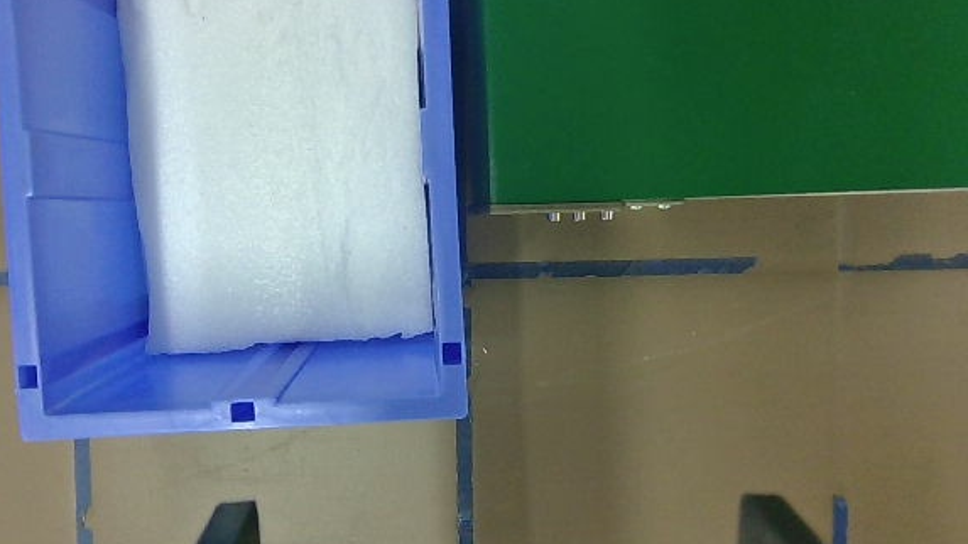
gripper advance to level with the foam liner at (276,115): 30.2 centimeters
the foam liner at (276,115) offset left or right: left by 10.5 centimeters
